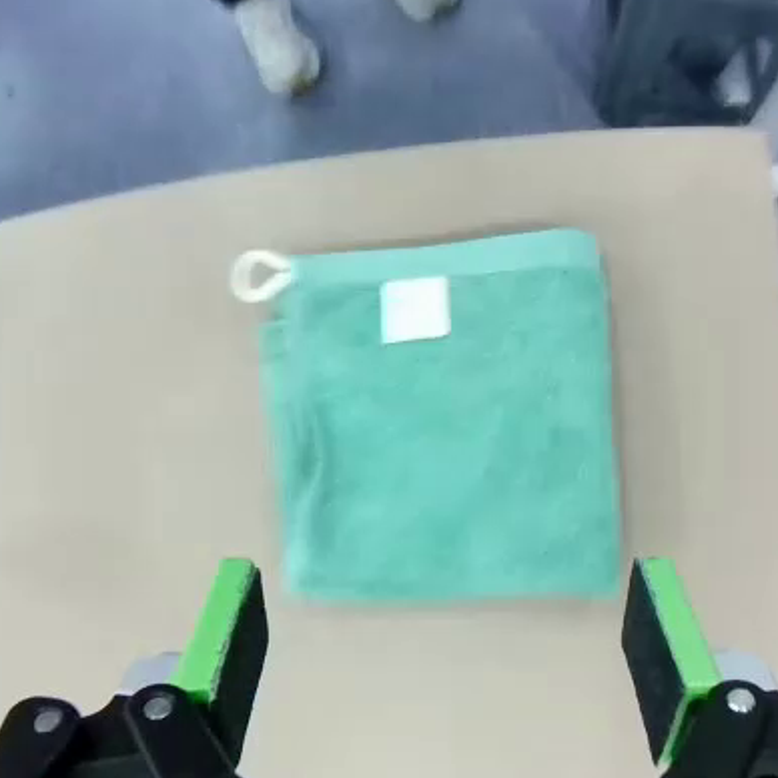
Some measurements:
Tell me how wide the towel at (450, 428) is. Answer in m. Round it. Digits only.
0.18
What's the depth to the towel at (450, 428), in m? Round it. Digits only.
0.36
